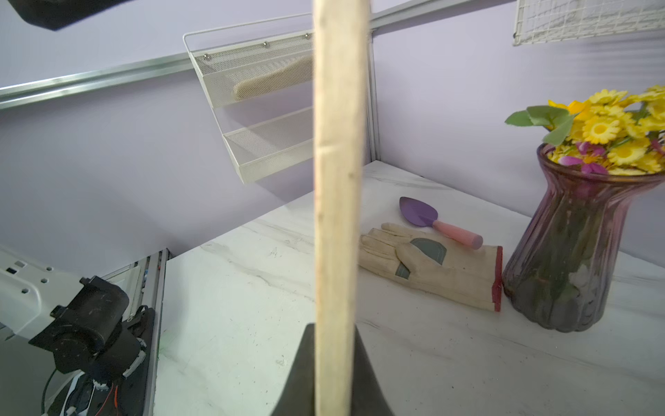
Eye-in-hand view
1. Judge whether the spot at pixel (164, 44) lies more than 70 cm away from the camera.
no
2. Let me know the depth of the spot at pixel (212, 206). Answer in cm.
67.2
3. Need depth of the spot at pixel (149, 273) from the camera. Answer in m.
0.575
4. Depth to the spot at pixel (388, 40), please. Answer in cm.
65.2
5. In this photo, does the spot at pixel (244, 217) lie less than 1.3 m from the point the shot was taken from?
yes
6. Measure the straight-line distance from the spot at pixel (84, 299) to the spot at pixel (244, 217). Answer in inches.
16.9
